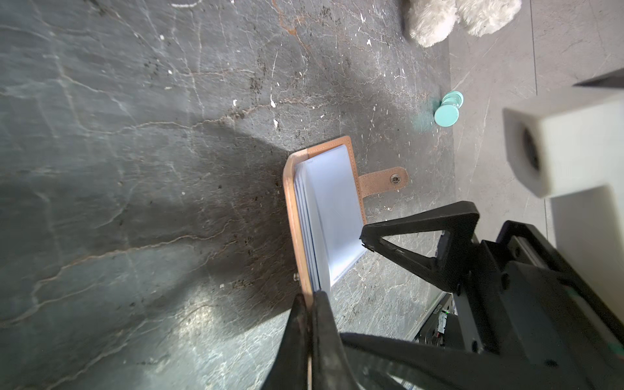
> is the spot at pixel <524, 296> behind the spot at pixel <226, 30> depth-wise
No
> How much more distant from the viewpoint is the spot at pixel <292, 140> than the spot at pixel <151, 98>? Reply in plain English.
Approximately 0.062 m.
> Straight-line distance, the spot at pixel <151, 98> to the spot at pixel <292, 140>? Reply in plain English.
Roughly 0.085 m.
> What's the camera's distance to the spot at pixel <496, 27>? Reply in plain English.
0.358 m from the camera.
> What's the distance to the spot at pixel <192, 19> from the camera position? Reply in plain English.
I'd estimate 0.113 m.
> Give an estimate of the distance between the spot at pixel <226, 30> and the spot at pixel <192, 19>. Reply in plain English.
My estimate is 0.018 m.
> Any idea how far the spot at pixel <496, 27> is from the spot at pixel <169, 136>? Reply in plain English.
The distance is about 0.501 m.
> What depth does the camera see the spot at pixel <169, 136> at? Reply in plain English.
That's 0.103 m.
